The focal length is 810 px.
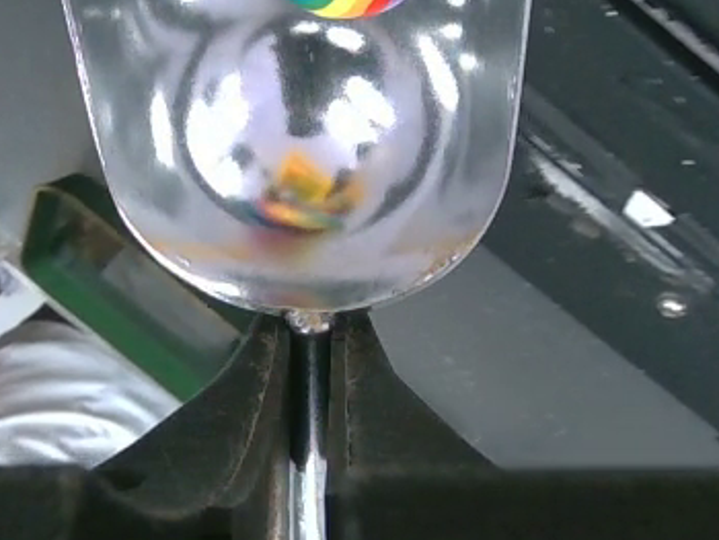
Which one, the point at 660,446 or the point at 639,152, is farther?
the point at 660,446

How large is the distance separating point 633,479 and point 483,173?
89 millimetres

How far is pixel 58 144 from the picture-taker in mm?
478

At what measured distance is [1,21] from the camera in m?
0.406

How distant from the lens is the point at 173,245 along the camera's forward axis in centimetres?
12.1

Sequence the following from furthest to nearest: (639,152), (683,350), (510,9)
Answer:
(683,350), (639,152), (510,9)

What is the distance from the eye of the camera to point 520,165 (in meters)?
0.288

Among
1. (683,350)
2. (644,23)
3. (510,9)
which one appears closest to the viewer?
(510,9)

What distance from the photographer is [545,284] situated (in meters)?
0.335

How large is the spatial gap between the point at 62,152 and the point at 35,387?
1.896ft

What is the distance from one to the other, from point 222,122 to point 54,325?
97.0 cm

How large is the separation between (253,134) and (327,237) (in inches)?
0.75

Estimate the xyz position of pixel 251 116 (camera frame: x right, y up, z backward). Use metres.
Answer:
(-0.016, 0.023, -0.119)

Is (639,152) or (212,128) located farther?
(639,152)

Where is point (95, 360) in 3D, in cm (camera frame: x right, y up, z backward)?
(-32.6, -11.0, -100.1)

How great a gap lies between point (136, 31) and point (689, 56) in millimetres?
177

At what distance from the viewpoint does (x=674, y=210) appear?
27.4cm

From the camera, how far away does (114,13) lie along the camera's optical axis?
109mm

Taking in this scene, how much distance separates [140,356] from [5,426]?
0.412 metres

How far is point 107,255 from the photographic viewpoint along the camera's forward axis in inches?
22.18

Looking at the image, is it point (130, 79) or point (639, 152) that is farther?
point (639, 152)

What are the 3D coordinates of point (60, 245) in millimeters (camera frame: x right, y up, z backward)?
(-223, 19, -597)

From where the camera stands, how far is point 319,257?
0.122 metres
